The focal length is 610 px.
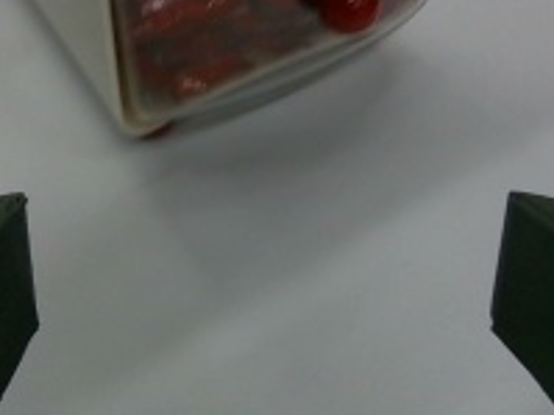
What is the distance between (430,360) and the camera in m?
0.167

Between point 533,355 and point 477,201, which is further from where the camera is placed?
point 477,201

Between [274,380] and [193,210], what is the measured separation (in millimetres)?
57

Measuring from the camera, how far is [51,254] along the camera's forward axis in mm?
171

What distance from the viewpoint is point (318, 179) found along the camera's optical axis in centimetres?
19.8

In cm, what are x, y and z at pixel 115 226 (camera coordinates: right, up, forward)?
(-4.9, -0.6, 17.9)

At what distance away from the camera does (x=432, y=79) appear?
9.15 inches

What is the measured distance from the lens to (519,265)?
3.69 inches

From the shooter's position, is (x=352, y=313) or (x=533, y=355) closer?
(x=533, y=355)

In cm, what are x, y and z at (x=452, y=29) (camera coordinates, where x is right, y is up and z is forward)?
(7.1, 7.3, 25.2)

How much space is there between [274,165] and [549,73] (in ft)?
0.394

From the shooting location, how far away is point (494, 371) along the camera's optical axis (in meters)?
0.167

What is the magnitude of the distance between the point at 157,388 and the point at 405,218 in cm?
9.1

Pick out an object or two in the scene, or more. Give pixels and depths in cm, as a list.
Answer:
- red packets [212,1]: 16.0 cm

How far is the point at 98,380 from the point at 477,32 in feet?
0.651

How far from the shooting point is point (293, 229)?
18.6 centimetres

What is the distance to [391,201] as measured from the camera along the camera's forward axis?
0.644 feet
